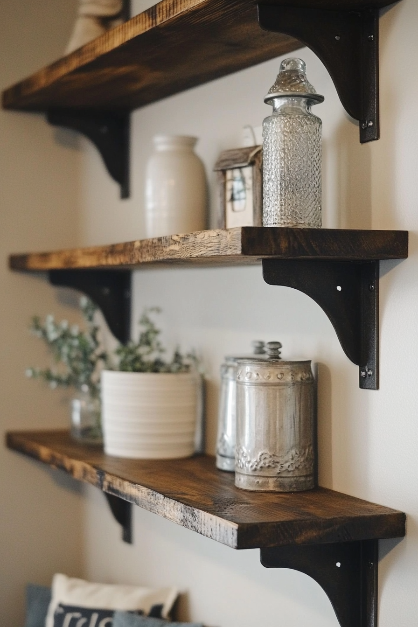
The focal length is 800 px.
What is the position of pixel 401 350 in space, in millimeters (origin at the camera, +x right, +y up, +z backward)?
(261, -50, -1086)

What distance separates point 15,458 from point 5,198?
2.15ft

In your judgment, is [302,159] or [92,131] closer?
[302,159]

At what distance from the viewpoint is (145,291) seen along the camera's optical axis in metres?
1.85

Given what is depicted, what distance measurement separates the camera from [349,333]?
1.15 m

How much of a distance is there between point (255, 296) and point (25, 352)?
2.72 ft

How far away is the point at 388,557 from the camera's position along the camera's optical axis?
1107 mm

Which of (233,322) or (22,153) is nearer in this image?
(233,322)

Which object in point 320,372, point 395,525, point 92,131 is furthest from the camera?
point 92,131

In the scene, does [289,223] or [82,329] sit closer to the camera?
[289,223]

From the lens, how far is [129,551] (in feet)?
6.19

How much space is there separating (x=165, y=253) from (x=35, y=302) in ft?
3.08

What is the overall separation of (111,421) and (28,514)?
1.96 ft

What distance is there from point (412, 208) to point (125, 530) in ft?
3.75

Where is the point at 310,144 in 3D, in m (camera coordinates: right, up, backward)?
(0.14, 0.24, -1.12)

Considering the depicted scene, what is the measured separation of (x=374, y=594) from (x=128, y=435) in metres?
0.60

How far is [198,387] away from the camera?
1.59m

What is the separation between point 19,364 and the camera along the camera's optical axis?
2.03 metres

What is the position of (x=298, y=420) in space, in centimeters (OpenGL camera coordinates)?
(13, -16, -118)

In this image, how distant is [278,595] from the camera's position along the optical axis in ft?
4.45

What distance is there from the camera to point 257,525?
99 centimetres

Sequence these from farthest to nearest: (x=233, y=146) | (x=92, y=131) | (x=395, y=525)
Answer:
(x=92, y=131), (x=233, y=146), (x=395, y=525)

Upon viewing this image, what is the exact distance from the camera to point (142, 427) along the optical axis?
154 cm
